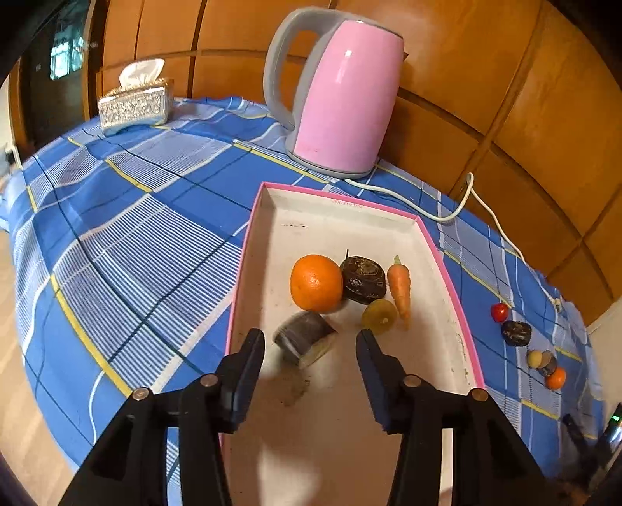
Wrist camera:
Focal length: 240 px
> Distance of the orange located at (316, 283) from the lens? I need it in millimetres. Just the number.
158
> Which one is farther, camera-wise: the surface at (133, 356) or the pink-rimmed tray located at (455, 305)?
pink-rimmed tray located at (455, 305)
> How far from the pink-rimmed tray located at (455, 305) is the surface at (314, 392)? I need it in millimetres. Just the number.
147
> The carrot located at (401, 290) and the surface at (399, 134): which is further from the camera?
surface at (399, 134)
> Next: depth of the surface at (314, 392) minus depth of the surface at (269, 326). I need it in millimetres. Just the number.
-22
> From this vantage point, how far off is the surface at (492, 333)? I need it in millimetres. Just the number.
227
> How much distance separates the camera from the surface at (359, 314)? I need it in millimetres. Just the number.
190
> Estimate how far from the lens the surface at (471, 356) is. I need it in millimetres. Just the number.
158
